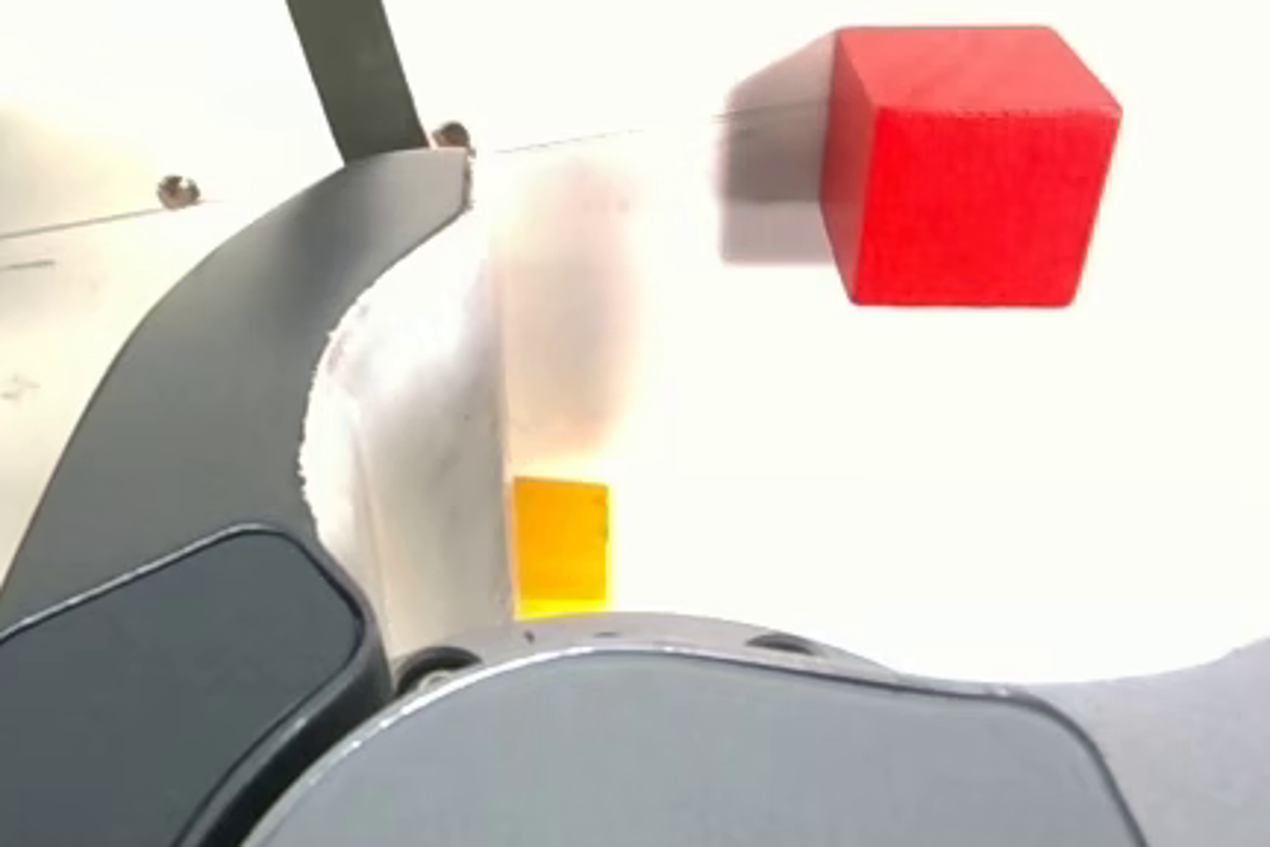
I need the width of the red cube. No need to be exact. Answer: approximately 5 centimeters
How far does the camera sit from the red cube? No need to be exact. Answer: approximately 19 centimeters
